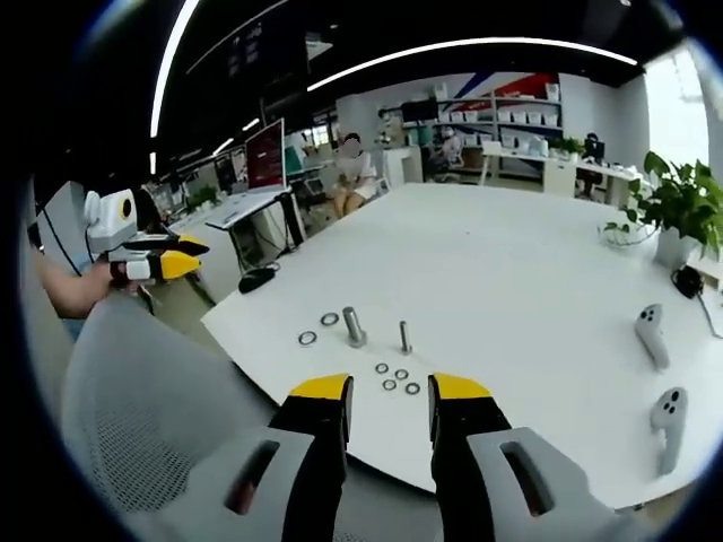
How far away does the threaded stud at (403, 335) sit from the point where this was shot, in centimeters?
About 32.0 cm from the camera.
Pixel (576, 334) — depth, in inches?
Maybe 11.1 in.
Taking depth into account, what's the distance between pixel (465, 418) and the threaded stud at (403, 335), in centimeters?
Just about 25.4 cm.
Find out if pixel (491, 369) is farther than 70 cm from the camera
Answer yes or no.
no
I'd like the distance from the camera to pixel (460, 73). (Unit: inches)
166.2 in or so.
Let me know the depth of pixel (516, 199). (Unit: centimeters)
86.0 cm or so.
